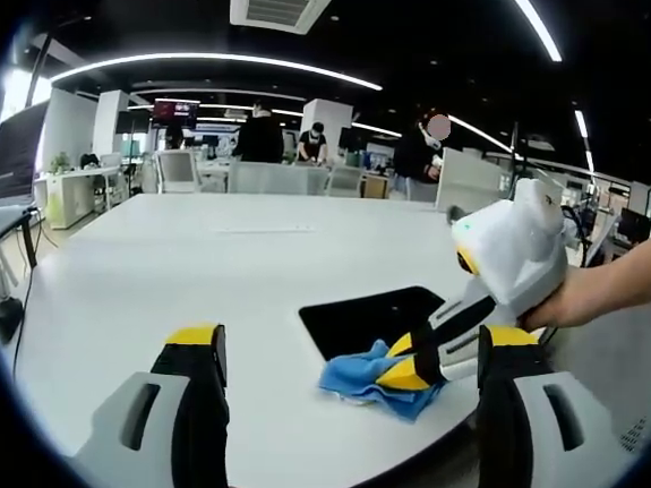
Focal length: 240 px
From the look of it, the point at <391, 341> is 26.6 cm from the camera.
The point at <282, 80> lies at roughly 444.5 cm from the camera.
The segment joining the point at <204, 353> and the point at <153, 144> has a length of 352.0 cm.
The segment joining the point at <431, 292> and the point at <523, 339> has a length of 32.8 cm.
Of the point at <153, 144> and the point at <204, 353>, the shallower in depth is the point at <204, 353>.
The distance from the camera to the point at <431, 292> is 38.3 cm.
